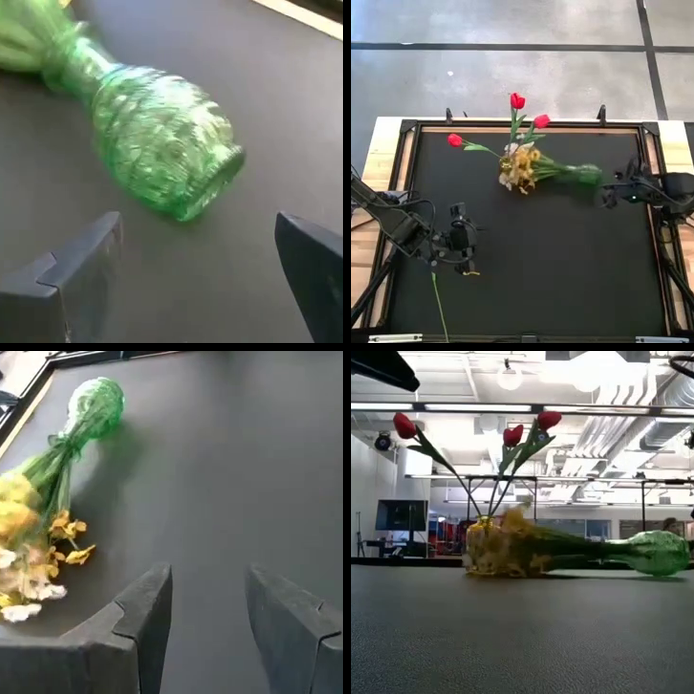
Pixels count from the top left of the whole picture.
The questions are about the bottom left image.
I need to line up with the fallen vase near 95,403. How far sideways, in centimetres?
Left 13.4 centimetres.
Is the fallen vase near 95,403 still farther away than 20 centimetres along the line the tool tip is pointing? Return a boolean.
True
